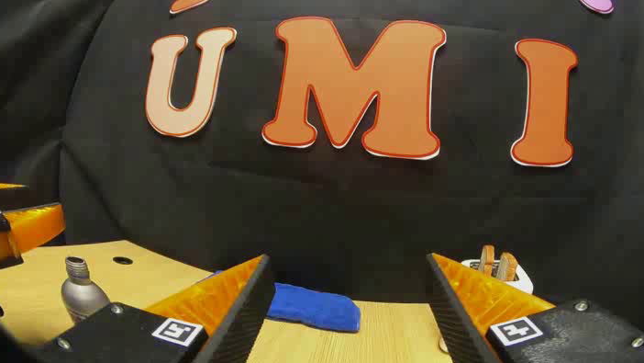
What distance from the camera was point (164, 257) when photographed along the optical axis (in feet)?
2.343

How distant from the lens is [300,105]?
562mm

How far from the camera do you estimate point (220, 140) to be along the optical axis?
2.024ft

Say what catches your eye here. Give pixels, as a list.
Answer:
- bottle [81, 294]

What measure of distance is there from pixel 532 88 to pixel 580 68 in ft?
0.478

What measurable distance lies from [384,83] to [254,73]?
0.925 ft

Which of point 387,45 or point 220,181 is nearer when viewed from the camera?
point 387,45

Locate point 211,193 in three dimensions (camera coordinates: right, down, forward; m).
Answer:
(-0.252, 0.038, 0.640)

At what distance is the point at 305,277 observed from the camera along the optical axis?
2.057ft

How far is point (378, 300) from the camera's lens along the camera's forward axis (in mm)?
603

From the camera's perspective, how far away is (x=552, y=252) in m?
0.455

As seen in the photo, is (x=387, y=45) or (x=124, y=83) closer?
(x=387, y=45)

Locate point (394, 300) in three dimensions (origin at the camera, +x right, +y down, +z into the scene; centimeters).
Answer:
(15.0, 30.5, 59.5)

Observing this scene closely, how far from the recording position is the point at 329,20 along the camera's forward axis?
1.716ft

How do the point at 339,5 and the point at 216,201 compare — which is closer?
the point at 339,5

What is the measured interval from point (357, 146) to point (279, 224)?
249 mm

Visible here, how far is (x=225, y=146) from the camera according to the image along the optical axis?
0.615 m

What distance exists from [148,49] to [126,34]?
6.85 inches
